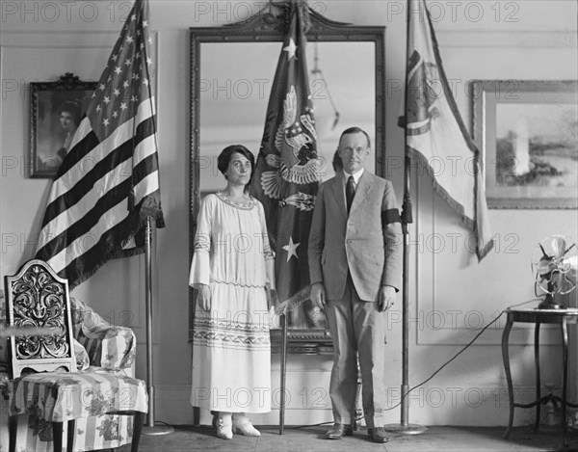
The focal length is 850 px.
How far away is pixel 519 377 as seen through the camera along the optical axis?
5.45m

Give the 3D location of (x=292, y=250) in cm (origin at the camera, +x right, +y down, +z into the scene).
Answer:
(2, 15, 522)

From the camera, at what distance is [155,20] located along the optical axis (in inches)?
221

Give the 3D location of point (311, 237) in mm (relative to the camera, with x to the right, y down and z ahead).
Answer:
(133, 68, 5023)

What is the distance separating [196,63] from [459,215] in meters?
1.96

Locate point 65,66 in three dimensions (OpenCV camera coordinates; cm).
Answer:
(-148, -105, 562)

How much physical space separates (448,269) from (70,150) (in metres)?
2.54

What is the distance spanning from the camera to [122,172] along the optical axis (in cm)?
538

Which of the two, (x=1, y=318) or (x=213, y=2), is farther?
(x=213, y=2)

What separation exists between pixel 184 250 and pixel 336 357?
1.30 m

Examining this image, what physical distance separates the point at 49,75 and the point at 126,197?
1.02m

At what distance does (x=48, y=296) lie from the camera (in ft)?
14.9

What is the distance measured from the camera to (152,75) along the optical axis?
5.56 metres

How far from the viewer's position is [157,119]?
5566 mm

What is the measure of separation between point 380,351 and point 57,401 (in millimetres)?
1830

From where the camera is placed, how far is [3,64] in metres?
5.65

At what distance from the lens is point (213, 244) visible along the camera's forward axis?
5.06m

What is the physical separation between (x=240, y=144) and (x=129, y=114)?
2.37ft

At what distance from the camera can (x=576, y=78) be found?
5516 mm
